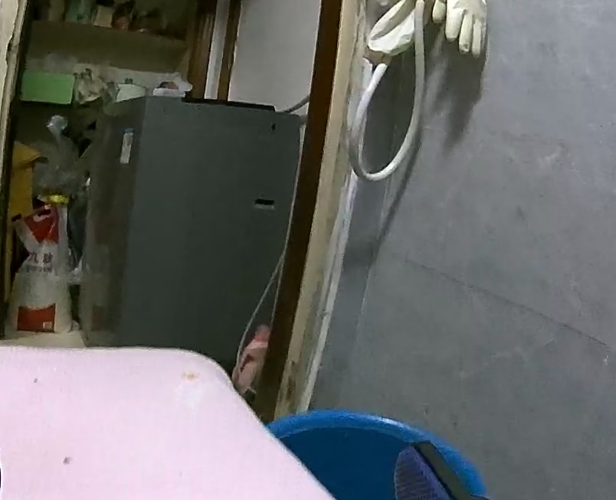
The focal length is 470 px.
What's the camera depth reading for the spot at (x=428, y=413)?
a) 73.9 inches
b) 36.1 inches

b

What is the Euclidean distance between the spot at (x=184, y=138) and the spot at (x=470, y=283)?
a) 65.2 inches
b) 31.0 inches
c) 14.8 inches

b

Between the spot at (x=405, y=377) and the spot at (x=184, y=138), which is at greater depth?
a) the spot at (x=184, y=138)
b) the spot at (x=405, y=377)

a

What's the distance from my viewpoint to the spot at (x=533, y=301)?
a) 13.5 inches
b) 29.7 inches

b

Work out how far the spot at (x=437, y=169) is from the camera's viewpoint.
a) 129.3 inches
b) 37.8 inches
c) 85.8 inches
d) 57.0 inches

b

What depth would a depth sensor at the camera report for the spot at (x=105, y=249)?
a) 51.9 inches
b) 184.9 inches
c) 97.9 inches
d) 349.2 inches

a

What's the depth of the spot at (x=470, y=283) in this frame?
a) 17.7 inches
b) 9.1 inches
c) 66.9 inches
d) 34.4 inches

d

